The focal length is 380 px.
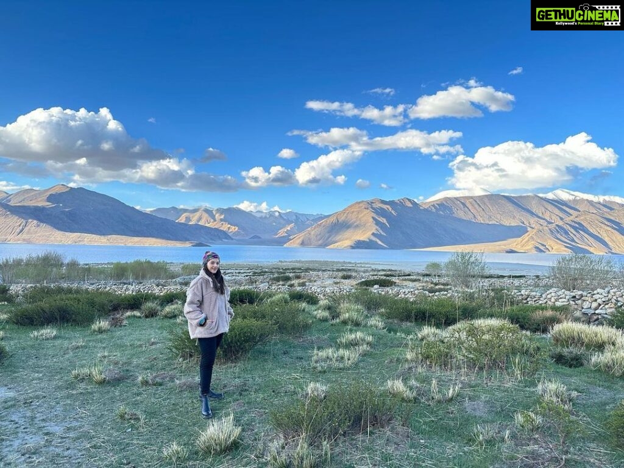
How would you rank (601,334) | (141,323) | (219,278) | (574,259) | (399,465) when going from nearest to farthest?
(399,465) < (219,278) < (601,334) < (141,323) < (574,259)

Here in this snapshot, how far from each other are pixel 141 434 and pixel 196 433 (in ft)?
1.95

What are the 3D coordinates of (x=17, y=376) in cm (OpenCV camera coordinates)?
(-466, 226, 603)

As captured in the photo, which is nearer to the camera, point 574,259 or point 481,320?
point 481,320

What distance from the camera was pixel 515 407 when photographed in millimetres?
4562

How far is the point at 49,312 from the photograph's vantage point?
34.4 feet

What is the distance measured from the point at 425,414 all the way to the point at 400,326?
21.1ft

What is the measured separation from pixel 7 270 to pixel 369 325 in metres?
32.9

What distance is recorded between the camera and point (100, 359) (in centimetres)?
700

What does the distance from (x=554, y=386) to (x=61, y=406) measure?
6.31 meters

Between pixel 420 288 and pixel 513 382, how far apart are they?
1738cm

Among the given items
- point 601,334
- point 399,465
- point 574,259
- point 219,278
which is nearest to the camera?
point 399,465

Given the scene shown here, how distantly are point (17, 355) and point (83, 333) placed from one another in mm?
2226

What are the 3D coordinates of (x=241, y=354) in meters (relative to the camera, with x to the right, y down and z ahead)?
(-1.29, 2.20, 6.92)

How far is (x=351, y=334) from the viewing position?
8.49 meters

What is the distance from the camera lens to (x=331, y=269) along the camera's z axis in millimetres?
56500

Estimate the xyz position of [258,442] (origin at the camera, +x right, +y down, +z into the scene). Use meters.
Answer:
(-0.54, 2.10, 3.83)

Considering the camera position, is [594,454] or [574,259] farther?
[574,259]

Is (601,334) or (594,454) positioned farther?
(601,334)

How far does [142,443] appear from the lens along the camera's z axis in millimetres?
3883

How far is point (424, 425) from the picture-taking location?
419 cm

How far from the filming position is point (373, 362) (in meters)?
6.79

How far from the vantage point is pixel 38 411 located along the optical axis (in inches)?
186
